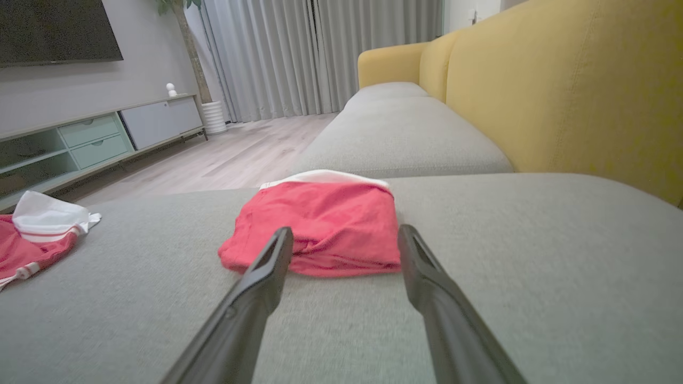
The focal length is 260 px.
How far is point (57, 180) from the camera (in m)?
1.597
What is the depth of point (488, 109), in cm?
79.4
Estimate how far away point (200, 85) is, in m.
2.998
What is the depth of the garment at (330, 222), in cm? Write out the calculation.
Actual size ~ 17.4 cm
Endpoints: (234, 228), (396, 219)
Apparent size = sqrt((396 - 234)**2 + (228 - 219)**2) = 162 px
Distance from the camera = focal length * actual size / apparent size = 260 * 17.4 / 162 = 27.9 cm
